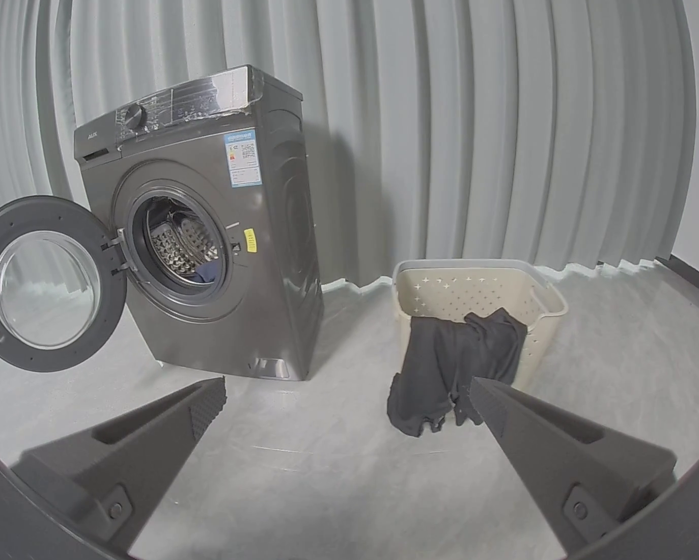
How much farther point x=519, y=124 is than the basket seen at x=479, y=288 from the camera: 16.7cm.
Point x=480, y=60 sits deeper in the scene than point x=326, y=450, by 14.5cm.
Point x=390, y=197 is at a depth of 108.1cm.
